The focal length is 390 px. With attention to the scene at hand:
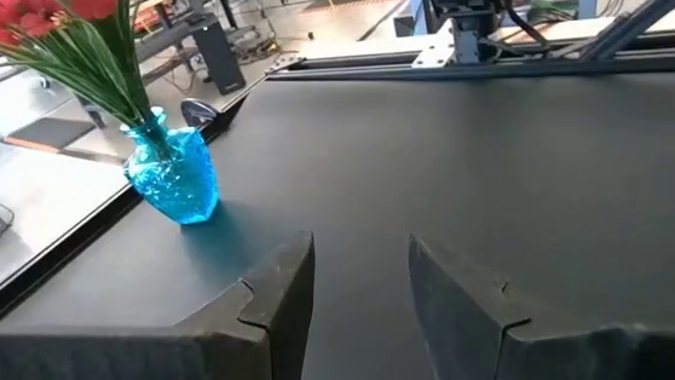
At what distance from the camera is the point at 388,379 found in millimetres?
252

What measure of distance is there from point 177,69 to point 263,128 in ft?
13.801

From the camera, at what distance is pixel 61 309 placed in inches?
15.48

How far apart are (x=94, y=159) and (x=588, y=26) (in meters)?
3.438

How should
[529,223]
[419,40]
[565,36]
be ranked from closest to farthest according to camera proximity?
[529,223]
[565,36]
[419,40]

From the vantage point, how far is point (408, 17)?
205.4cm

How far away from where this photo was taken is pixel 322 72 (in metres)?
0.684

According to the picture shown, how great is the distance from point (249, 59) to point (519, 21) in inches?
150.39

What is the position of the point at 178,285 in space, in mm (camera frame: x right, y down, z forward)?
(-153, 91, 375)

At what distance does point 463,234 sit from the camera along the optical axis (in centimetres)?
33.0

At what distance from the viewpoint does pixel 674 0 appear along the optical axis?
1.274 ft

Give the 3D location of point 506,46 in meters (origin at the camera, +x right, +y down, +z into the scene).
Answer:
(0.219, -0.187, 0.508)

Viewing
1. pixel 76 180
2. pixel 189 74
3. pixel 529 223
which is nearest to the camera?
pixel 529 223

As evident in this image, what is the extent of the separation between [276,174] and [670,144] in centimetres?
39.3

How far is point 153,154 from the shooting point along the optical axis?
0.390m

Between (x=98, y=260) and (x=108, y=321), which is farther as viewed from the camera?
(x=98, y=260)

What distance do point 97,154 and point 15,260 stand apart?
119.0 cm

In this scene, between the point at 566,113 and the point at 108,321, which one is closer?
the point at 108,321

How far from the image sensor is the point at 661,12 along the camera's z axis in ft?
1.295

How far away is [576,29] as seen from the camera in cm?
54.9

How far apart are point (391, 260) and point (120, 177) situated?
2858mm

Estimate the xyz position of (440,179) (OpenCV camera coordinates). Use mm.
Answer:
(102, -10, 390)
